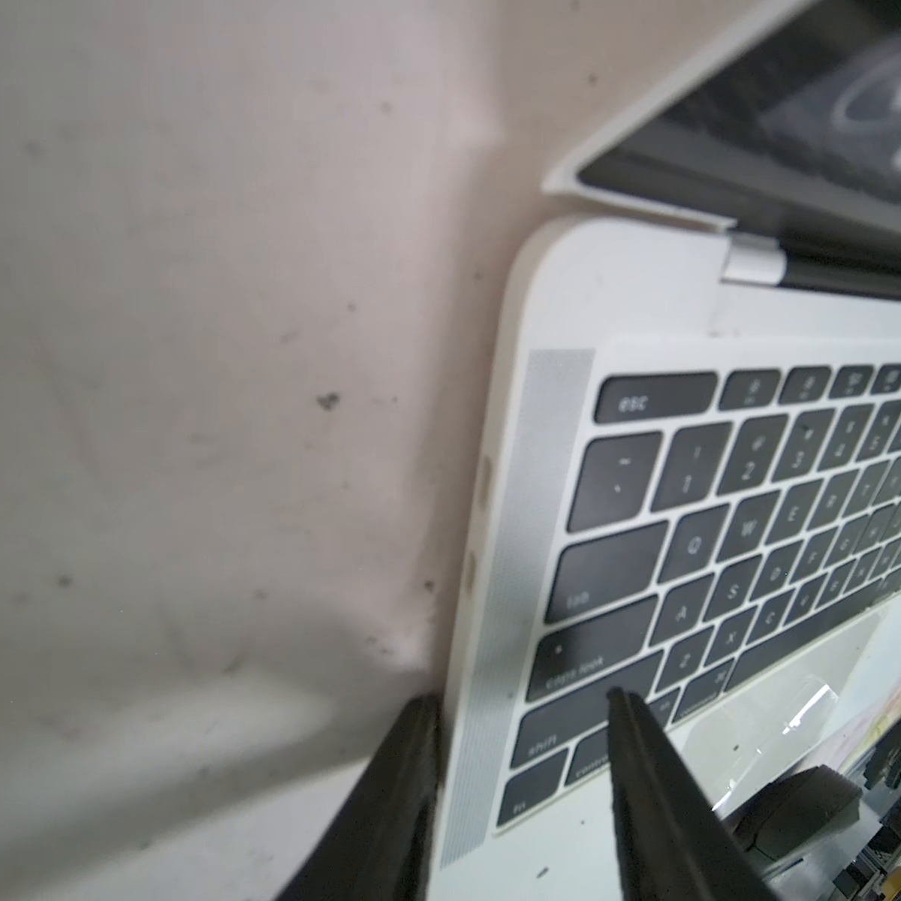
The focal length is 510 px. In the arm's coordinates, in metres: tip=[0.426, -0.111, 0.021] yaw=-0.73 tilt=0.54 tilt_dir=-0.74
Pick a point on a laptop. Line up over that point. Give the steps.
Laptop: at (795, 345)
Going straight down, the gripper lands at: (523, 724)
Error right in the image ≈ 0.054 m
Error up in the image ≈ 0.061 m
Image right, in the arm's axes = (cos(yaw), sin(yaw)) = (cos(-0.73), sin(-0.73)) = (0.745, -0.667)
Image up, in the arm's axes = (-sin(yaw), cos(yaw)) = (0.667, 0.745)
Move = error right × image right + error up × image up = 0.054 × (0.745, -0.667) + 0.061 × (0.667, 0.745) = (0.081, 0.009) m
Target = tip + move = (0.426, -0.111) + (0.081, 0.009) = (0.507, -0.102) m
Length of the move = √(0.081² + 0.009²) = 0.081 m
Lined up to begin with (within 0.02 m)? 0.081 ≥ 0.02, so no
